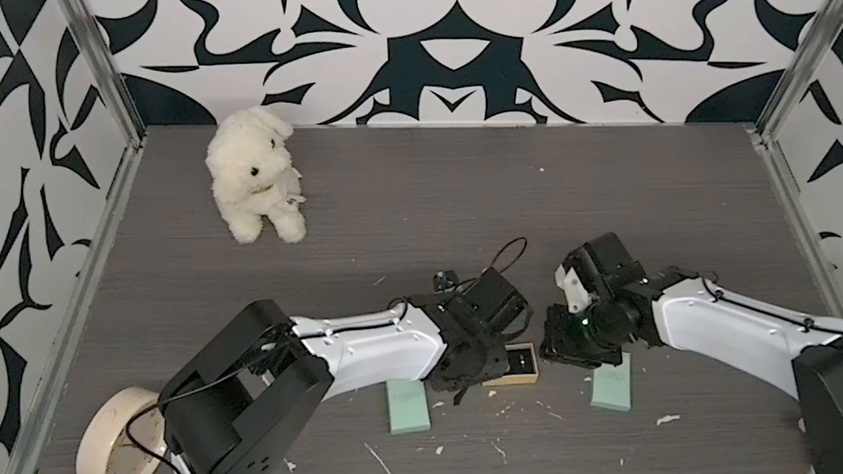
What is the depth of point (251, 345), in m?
0.51
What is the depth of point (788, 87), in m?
1.18
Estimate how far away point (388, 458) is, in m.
0.86
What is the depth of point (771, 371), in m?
0.55
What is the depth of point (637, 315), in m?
0.69
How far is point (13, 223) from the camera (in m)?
0.92
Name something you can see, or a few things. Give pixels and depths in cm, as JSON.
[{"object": "white plush bunny", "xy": [254, 179], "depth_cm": 94.5}]
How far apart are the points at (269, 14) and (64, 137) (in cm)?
37.5
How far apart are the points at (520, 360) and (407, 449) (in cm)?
19.3
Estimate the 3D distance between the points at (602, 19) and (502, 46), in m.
0.17
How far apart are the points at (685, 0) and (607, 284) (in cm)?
57.0
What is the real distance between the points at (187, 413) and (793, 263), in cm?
96.4
